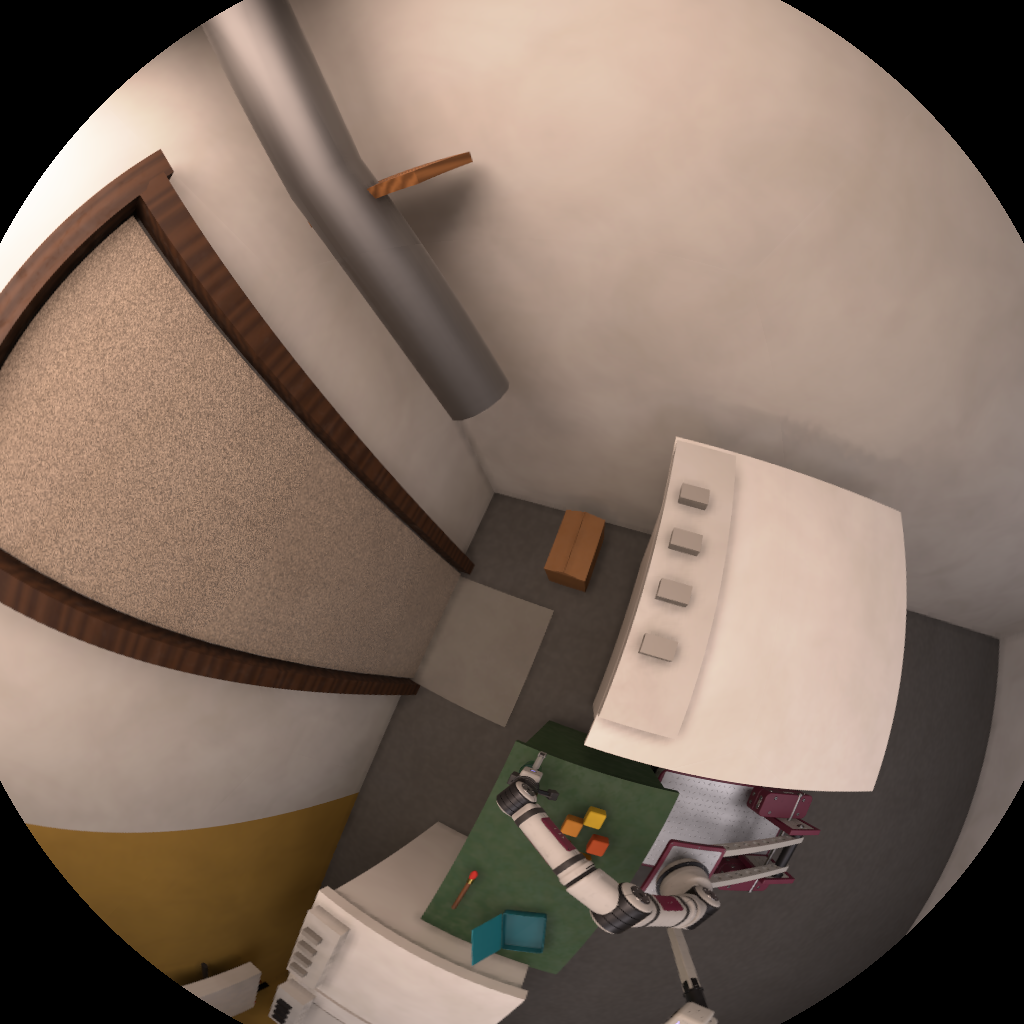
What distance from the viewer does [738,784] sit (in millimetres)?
1011

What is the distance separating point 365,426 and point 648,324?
98.1 centimetres

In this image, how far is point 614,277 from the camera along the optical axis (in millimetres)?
733

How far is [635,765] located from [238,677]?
1426 millimetres

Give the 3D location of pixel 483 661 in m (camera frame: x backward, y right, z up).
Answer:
(-1.796, -0.157, -0.823)

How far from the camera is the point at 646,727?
562 mm

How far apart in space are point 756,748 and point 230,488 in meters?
1.424

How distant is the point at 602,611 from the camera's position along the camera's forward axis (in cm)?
179.8

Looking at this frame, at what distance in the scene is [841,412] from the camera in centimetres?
68.6

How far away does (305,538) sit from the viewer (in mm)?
972

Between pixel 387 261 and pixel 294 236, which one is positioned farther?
pixel 294 236

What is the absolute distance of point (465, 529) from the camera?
2057mm

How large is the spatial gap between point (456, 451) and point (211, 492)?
4.022 ft

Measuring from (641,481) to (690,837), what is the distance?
1743mm

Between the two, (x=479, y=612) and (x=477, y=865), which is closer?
(x=477, y=865)

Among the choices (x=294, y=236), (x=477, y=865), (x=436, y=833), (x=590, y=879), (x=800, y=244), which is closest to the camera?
(x=590, y=879)

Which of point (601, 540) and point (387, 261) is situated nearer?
point (387, 261)

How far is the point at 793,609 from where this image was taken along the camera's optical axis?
644mm

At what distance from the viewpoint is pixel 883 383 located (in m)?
0.516

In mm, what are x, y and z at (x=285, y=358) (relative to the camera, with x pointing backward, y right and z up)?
(-695, -575, 390)

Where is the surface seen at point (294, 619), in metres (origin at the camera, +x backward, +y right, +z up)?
(-0.977, -0.732, -0.362)

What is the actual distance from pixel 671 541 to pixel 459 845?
6.087 feet

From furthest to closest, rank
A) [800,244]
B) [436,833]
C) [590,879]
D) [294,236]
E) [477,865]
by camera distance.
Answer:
[436,833] → [477,865] → [294,236] → [800,244] → [590,879]
